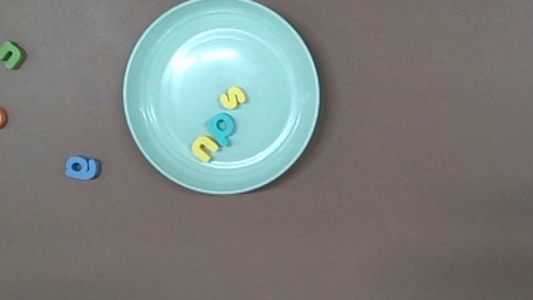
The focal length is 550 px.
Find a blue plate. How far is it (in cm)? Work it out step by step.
Location: (214, 45)
Edge pixels: (123, 94), (318, 94)
Apparent span = 318 − 123 = 195 px
Actual span ≈ 19.8 cm
Distance from the camera = focal length × actual span ÷ apparent span = 550 × 19.8 ÷ 195 = 55.8 cm
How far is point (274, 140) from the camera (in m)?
0.569
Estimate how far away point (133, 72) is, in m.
0.556
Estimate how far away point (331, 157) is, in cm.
57.2
